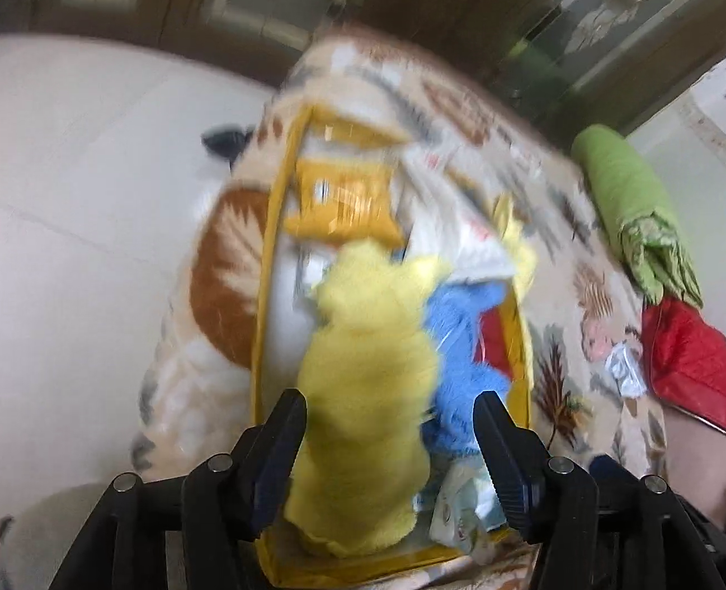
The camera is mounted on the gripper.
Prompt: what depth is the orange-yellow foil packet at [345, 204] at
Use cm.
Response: approx. 17.9 cm

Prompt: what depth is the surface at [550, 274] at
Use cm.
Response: approx. 39.8 cm

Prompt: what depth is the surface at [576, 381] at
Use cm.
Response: approx. 33.5 cm

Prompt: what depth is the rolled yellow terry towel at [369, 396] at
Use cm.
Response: approx. 12.1 cm

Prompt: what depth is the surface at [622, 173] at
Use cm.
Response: approx. 55.7 cm

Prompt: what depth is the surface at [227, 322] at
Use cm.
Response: approx. 19.4 cm

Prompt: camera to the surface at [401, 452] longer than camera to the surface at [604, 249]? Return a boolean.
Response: false

